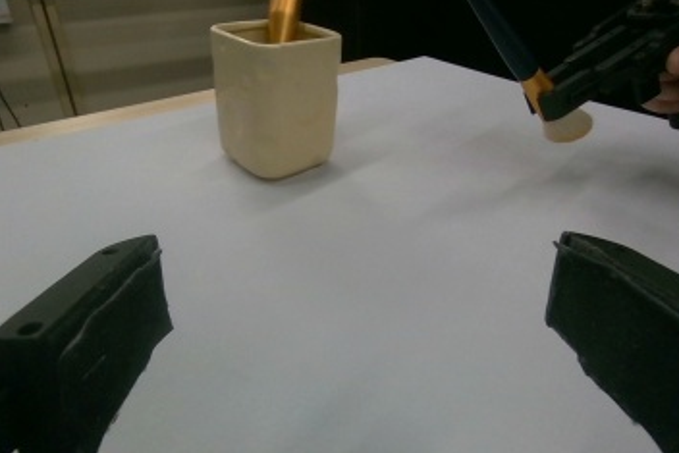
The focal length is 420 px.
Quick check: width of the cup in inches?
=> 3.8 inches
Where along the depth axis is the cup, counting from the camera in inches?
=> 11.8 inches
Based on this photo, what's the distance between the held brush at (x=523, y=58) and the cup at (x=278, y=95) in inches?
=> 7.1 inches
